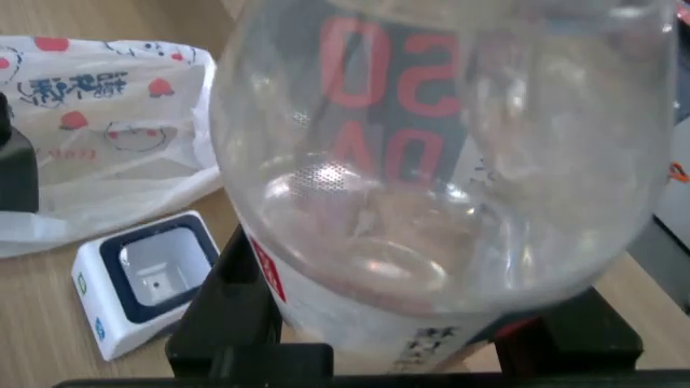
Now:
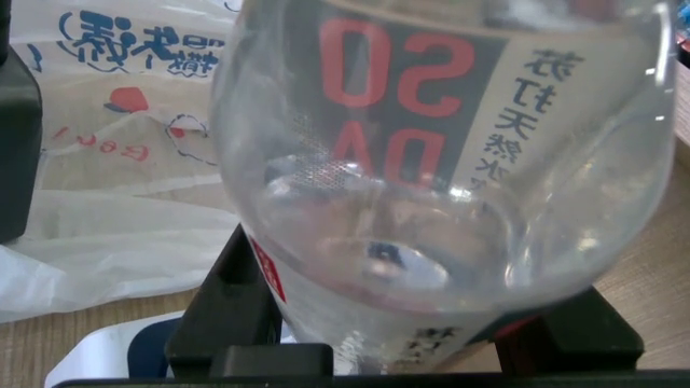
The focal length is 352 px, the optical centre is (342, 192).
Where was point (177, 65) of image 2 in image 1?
[98, 92]
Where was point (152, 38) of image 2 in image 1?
[76, 82]
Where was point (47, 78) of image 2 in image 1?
[19, 119]
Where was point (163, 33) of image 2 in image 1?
[83, 78]
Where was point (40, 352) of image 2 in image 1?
[65, 262]
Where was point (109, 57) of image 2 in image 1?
[53, 98]
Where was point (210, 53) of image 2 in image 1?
[119, 79]
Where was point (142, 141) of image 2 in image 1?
[90, 146]
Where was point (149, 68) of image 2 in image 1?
[80, 98]
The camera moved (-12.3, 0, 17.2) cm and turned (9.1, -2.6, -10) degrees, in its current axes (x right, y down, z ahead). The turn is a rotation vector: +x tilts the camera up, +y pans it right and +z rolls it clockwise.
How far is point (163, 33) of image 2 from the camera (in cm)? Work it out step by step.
Same point in image 1: (83, 78)
Lens distortion: small
Corrected for the turn = (83, 78) rotated by (-9.1, 2.6, 10) degrees = (135, 101)
Parallax in y = 101 - 33 = 68 px
Pixels from centre = 101 - 192 = -91 px
Depth = (focal length · move down - pixels from centre · move ahead) / parallax = (352 · 0 - (-91) · 17.2) / 68 = (0 - (-1565.2)) / 68 = 1565.2 / 68 = 23.0 cm
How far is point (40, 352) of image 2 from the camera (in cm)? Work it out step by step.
Same point in image 1: (65, 262)
Lens distortion: small
Corrected for the turn = (65, 262) rotated by (-9.1, 2.6, 10) degrees = (69, 270)
Parallax in y = 270 - 352 = -82 px
Pixels from centre = 270 - 192 = 78 px
Depth = (focal length · move down - pixels from centre · move ahead) / parallax = (352 · 0 - 78 · 17.2) / (-82) = (0 - 1341.6) / (-82) = -1341.6 / (-82) = 16.4 cm
